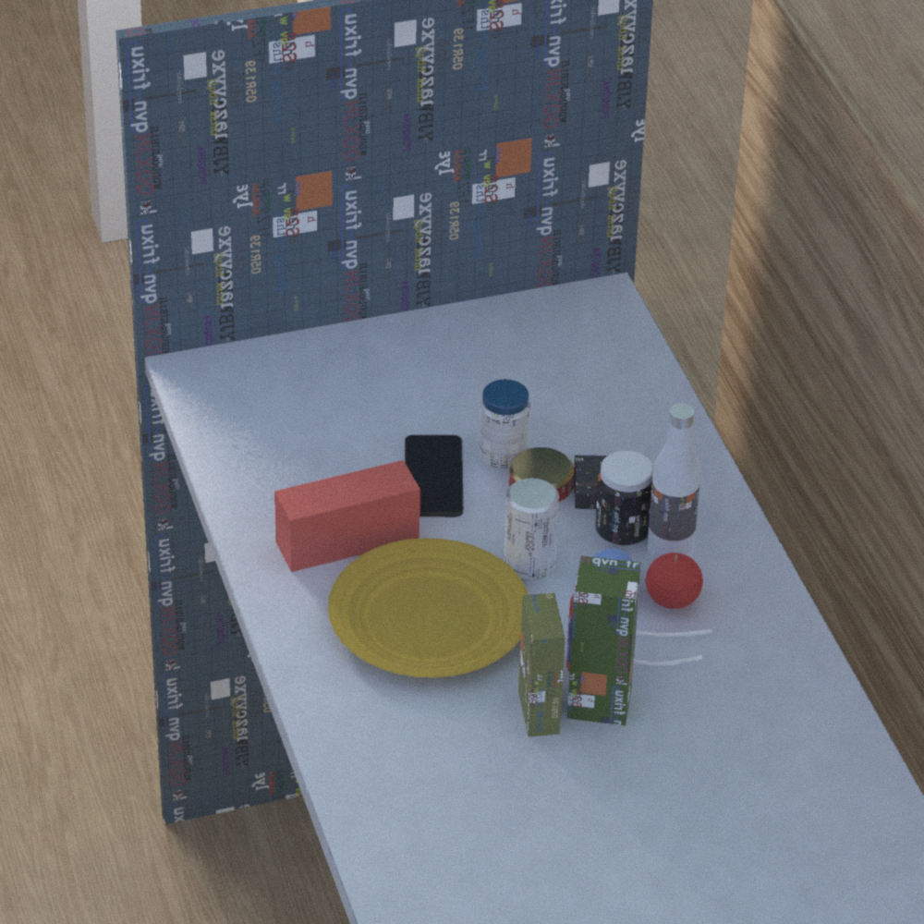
The bottle at (675, 489) and the spot at pixel (386, 102) are 0.7 m apart.
The estimated distance from the phone at (437, 473) to the jar at (624, 498) is 0.3 m.
The estimated depth of the bottle at (675, 489) from the camera is 4.1 m.
Seen from the camera, the phone at (437, 473) lies at a depth of 4.3 m.
The depth at the jar at (624, 498) is 4.2 m.
Between the spot at pixel (111, 12) and the spot at pixel (525, 648), the object deeper in the scene is the spot at pixel (111, 12).
